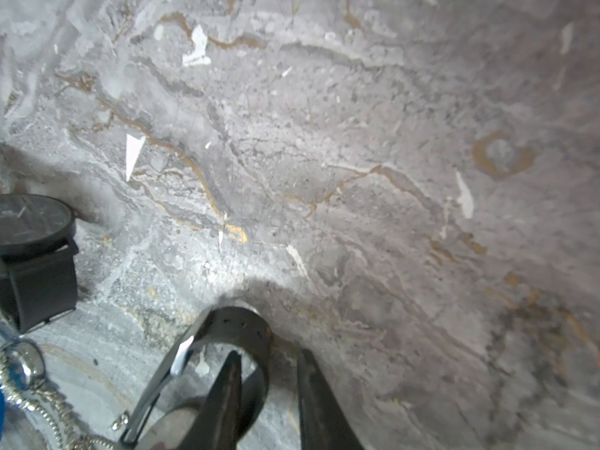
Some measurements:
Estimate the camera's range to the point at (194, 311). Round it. About 11 centimetres from the camera.
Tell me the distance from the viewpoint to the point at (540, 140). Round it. That's 8 centimetres.
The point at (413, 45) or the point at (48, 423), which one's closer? The point at (413, 45) is in front.
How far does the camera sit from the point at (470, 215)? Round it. It's about 8 centimetres away.
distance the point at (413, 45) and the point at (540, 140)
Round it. Roughly 4 centimetres in a straight line.
